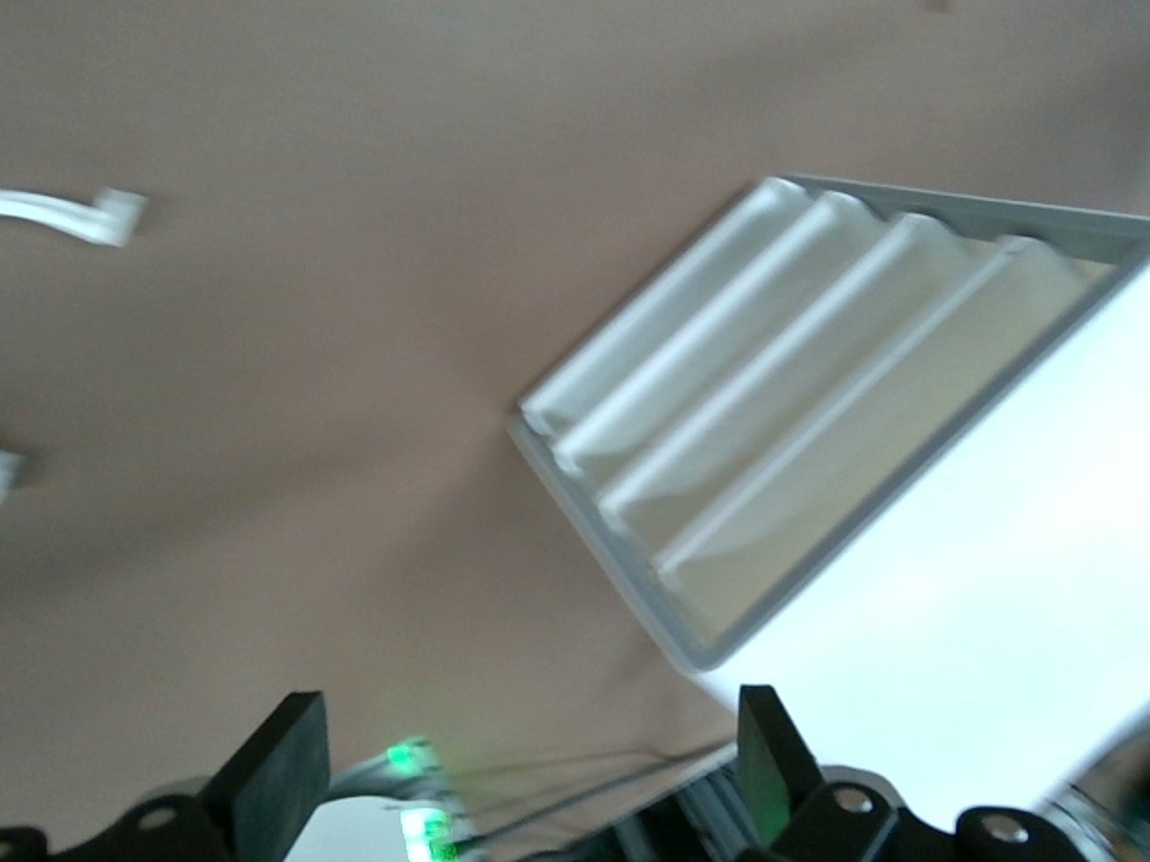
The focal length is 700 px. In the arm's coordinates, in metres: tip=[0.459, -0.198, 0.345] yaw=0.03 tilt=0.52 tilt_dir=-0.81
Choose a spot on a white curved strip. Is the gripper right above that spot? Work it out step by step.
White curved strip: pixel (105, 223)
Going straight down, the gripper lands at: (372, 315)
Error right in the image ≈ -0.133 m
Error up in the image ≈ 0.071 m
Image right, in the arm's axes = (cos(yaw), sin(yaw)) = (cos(0.03), sin(0.03)) = (1.000, 0.030)
Image up, in the arm's axes = (-sin(yaw), cos(yaw)) = (-0.030, 1.000)
Move = error right × image right + error up × image up = -0.133 × (1.000, 0.030) + 0.071 × (-0.030, 1.000) = (-0.135, 0.067) m
Goal = tip + move = (0.459, -0.198) + (-0.135, 0.067) = (0.324, -0.131) m
Length of the move = √((-0.135)² + 0.067²) = 0.151 m
Lined up (within 0.02 m)? 0.151 ≥ 0.02, so no
